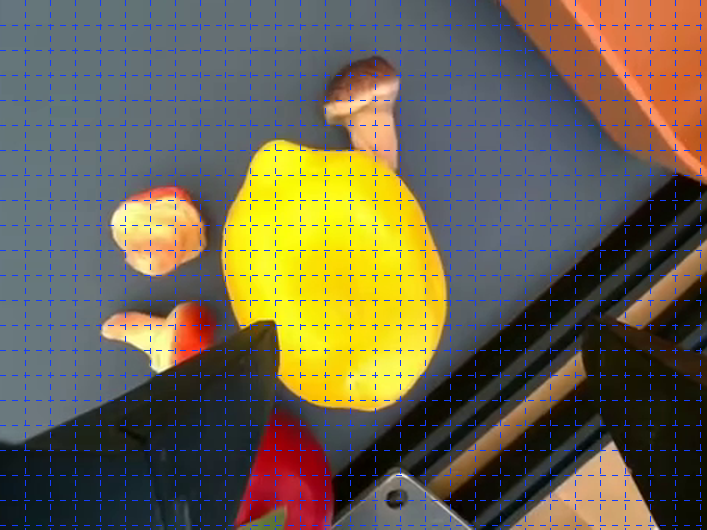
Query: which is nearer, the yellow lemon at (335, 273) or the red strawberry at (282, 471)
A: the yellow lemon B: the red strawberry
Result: A
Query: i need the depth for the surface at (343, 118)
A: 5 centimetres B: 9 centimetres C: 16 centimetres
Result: C
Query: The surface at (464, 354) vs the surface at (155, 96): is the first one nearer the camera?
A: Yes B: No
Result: B
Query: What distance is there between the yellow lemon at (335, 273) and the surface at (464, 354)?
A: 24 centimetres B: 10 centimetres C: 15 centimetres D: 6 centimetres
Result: B
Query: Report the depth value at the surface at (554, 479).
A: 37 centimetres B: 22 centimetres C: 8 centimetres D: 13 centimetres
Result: B
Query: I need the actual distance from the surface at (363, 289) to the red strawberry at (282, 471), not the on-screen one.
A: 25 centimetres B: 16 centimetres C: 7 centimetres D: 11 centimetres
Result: C
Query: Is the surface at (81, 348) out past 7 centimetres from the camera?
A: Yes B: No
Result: A
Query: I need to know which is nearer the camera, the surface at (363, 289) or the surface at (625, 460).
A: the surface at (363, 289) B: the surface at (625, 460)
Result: B
